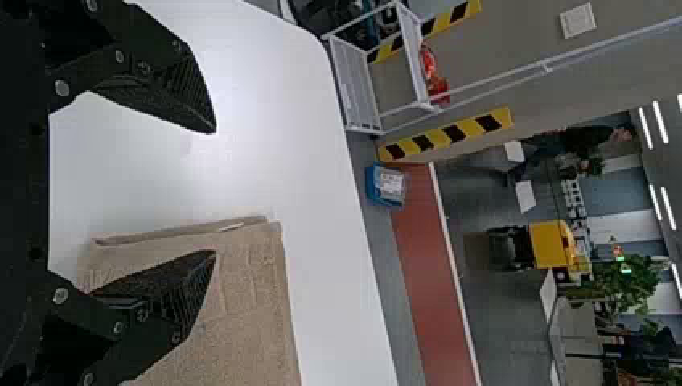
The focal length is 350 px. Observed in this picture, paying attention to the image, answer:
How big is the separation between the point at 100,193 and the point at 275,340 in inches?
7.18

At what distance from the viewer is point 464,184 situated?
12.007 ft

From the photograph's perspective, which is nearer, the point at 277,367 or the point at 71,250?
the point at 71,250

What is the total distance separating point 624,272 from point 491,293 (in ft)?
18.153

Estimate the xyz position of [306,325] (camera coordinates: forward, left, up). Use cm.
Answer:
(36.3, 3.6, -14.0)

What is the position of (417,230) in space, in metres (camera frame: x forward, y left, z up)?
(2.491, -0.544, -0.280)

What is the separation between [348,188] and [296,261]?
137mm

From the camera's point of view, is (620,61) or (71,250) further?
(620,61)

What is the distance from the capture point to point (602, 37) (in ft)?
5.013

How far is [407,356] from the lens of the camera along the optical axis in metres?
2.011

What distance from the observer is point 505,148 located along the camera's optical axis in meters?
6.033

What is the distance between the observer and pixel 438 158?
263.5 cm

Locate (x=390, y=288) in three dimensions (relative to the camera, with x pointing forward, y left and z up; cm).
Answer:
(200.9, -28.2, -56.1)

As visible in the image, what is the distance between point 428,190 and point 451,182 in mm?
608

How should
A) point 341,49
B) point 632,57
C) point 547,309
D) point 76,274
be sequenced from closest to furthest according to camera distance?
point 76,274
point 632,57
point 341,49
point 547,309

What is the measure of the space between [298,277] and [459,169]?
3505mm

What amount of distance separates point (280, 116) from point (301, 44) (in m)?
0.126

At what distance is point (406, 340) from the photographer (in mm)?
2041

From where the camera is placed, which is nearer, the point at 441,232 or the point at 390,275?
the point at 390,275

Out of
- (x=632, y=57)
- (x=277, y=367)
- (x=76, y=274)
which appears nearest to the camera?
(x=76, y=274)

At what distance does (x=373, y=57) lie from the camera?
86.14 inches

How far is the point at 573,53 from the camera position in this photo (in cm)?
148.5

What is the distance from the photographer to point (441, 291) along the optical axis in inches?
101.90
